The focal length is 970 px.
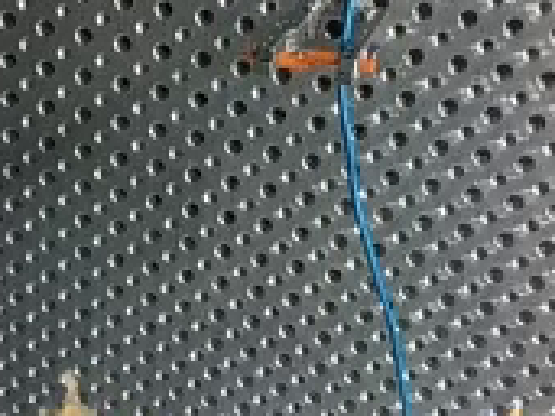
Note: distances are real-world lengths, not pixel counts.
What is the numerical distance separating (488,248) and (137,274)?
0.623 ft

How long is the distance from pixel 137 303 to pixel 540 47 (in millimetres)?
253

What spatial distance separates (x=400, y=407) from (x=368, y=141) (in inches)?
6.12

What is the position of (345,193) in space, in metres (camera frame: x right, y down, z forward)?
(0.034, -0.007, 0.488)

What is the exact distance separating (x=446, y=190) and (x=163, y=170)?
145 mm

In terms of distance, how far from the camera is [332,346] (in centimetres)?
52.6

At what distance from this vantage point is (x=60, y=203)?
0.530 meters

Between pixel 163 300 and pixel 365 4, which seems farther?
pixel 163 300

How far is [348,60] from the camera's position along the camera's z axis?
0.448 meters

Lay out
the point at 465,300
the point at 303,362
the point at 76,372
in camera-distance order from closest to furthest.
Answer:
the point at 465,300 → the point at 303,362 → the point at 76,372

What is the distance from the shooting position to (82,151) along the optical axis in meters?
0.515

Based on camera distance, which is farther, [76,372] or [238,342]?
[76,372]

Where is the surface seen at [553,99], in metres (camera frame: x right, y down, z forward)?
(0.124, -0.048, 0.446)

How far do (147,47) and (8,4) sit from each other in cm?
7.2

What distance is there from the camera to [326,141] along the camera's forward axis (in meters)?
0.479

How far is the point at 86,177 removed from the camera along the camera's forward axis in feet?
1.705

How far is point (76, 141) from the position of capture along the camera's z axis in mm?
512

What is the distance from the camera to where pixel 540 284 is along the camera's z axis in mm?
486

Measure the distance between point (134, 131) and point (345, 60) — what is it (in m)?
0.119

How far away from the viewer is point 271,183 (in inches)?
19.51

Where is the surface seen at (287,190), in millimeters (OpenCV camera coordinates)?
(5, -9, 495)

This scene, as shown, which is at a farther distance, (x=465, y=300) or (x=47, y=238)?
(x=47, y=238)

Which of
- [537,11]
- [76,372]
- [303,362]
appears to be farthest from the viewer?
[76,372]
